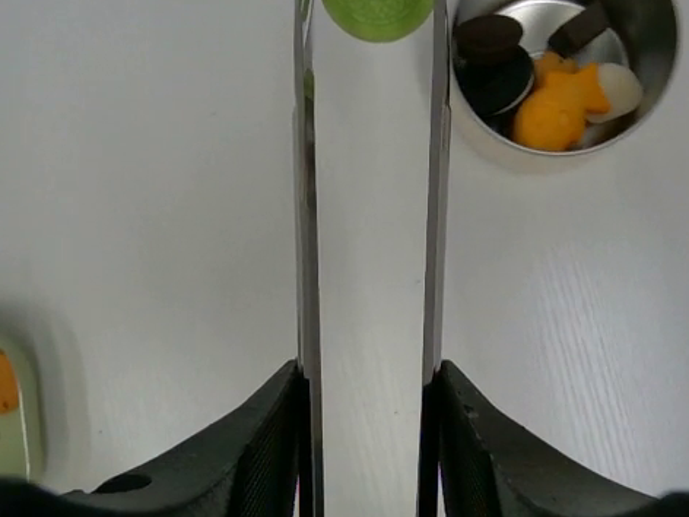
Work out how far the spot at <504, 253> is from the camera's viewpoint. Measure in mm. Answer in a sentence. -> The range from the camera to the spot at <504, 253> is 344mm.
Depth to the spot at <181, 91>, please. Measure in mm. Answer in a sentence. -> From where the picture was taken, the spot at <181, 91> is about 385mm away.
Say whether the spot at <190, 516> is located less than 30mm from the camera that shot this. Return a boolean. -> false
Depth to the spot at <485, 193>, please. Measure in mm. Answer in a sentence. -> Along the camera's viewing axis, the spot at <485, 193> is 348mm out.
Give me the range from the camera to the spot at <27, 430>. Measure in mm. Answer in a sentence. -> The spot at <27, 430> sits 361mm from the camera.
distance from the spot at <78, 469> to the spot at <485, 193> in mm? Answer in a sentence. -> The Euclidean distance from the spot at <78, 469> to the spot at <485, 193> measures 325mm.
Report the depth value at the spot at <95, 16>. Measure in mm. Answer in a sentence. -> The scene depth at the spot at <95, 16> is 397mm.
